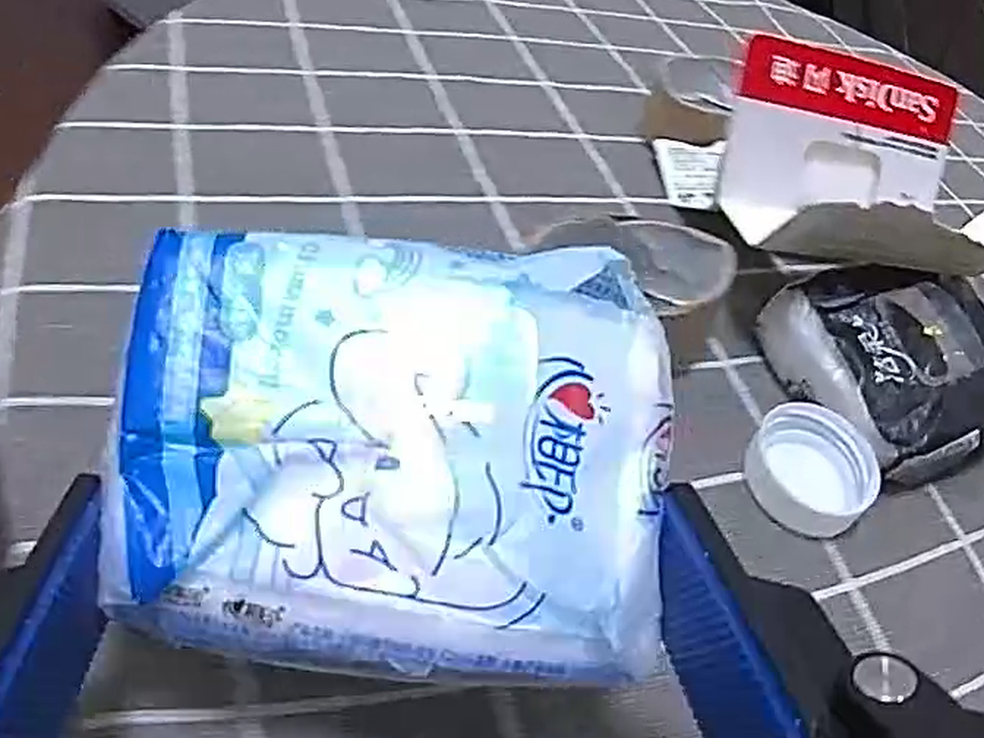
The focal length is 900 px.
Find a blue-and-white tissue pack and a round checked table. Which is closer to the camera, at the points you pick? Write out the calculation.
Blue-and-white tissue pack: at (379, 445), depth: about 10.5 cm
Round checked table: at (419, 65), depth: about 29.4 cm
Compare the depths: 10.5 < 29.4
Answer: blue-and-white tissue pack
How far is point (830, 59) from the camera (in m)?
0.217
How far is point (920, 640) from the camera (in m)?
0.150
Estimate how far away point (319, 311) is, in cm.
11.1
